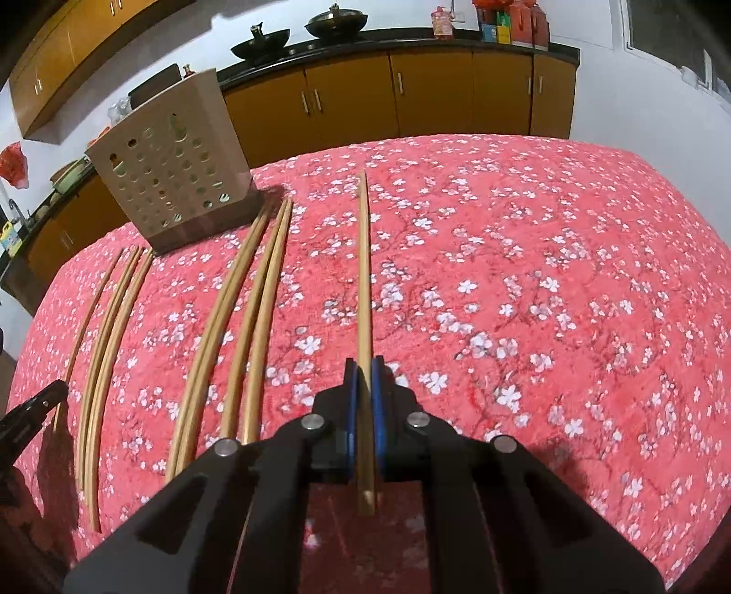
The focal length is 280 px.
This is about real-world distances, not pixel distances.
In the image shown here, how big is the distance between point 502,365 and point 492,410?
2.3cm

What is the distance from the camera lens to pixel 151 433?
11.9 cm

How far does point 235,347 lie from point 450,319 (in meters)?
0.123

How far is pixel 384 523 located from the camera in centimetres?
8.7

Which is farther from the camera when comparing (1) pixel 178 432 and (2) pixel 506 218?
(2) pixel 506 218

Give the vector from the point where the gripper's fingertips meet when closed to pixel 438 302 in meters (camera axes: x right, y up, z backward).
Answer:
(0.040, 0.034, -0.021)

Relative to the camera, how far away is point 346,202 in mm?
228

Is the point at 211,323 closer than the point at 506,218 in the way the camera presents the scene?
Yes

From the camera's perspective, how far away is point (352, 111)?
3.578 feet

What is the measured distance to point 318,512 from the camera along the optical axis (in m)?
0.092

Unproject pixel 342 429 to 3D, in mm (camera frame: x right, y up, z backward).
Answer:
(-7, -40, -79)

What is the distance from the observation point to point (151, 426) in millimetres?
122

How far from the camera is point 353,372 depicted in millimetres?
109

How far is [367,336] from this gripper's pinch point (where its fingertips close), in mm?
20

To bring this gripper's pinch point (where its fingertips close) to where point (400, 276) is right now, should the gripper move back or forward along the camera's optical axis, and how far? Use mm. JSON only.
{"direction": "forward", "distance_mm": 38}

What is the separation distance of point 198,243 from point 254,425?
0.634 ft

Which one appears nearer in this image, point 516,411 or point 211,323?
point 516,411

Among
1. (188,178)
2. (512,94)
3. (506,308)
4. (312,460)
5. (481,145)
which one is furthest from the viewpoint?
(512,94)

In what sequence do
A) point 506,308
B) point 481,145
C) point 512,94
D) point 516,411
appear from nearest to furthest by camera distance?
point 516,411 < point 506,308 < point 481,145 < point 512,94

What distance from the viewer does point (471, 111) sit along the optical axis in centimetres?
113.5

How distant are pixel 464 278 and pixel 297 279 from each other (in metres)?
0.104

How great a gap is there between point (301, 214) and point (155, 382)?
17.6 centimetres

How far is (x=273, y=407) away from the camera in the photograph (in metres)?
0.126

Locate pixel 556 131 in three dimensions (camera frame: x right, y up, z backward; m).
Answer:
(1.196, 1.037, -1.207)

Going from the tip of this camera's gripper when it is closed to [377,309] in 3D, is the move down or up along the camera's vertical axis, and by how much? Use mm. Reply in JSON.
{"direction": "up", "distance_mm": 30}

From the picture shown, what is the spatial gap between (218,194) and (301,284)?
0.123m

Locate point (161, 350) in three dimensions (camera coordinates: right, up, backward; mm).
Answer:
(-142, -36, -157)
